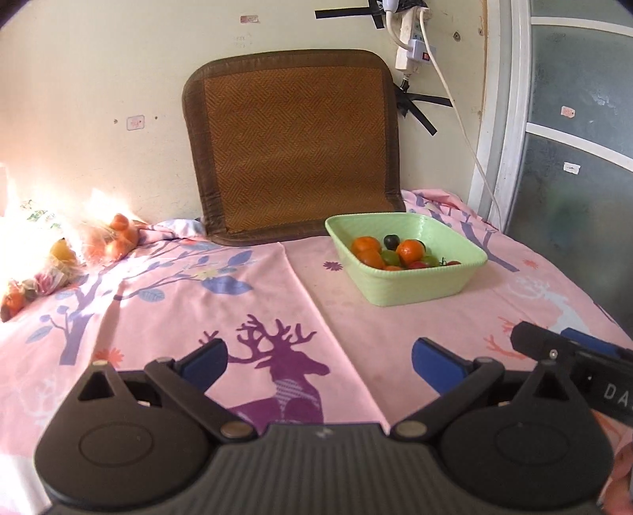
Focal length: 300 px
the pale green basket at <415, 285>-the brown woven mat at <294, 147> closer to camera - The pale green basket.
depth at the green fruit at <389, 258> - 37.0 centimeters.
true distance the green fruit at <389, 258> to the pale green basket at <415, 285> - 7.9 centimeters.
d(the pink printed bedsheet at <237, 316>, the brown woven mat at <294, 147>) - 33.1 centimeters.
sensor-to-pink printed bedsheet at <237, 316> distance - 29.4 centimeters.
